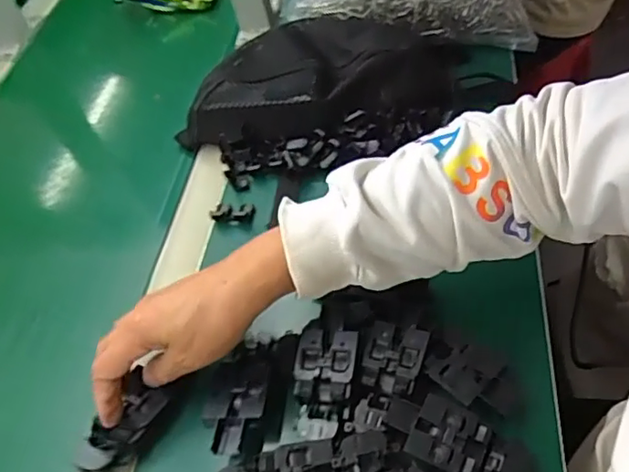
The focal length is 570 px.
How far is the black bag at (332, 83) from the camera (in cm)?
61.3
